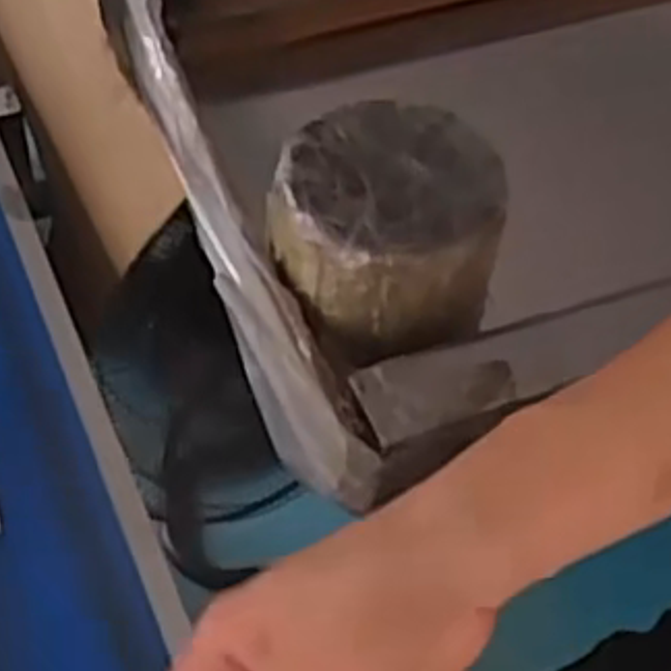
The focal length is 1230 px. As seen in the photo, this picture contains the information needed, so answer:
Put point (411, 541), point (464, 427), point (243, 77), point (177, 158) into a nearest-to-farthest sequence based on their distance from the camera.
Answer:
1. point (411, 541)
2. point (464, 427)
3. point (177, 158)
4. point (243, 77)

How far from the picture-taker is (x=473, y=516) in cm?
38.3

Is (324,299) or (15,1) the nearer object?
(324,299)

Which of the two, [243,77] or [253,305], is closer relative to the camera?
[253,305]

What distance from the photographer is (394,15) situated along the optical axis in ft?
2.151

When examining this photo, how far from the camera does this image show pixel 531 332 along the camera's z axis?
46.9cm

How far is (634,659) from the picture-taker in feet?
2.044

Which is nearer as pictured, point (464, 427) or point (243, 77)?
point (464, 427)

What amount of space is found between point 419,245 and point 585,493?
0.382 feet

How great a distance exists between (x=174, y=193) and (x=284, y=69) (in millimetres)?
118

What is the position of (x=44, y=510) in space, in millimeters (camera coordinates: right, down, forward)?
(-122, 73, 509)

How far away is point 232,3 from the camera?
1.992ft

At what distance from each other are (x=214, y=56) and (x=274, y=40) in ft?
0.110

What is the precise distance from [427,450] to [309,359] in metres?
0.060

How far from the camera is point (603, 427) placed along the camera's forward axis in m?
0.395

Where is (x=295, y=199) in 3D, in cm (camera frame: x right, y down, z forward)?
(-1.5, -5.1, 46.8)

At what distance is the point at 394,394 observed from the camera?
44.6 centimetres

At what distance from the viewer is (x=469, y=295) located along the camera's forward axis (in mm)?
484

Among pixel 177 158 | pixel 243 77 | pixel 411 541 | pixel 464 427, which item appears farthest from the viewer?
pixel 243 77

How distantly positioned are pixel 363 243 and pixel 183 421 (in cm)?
108.4

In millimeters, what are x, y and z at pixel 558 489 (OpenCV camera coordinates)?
(70, 49, 389)

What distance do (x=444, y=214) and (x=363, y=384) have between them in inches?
2.77

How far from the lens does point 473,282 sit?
480 millimetres
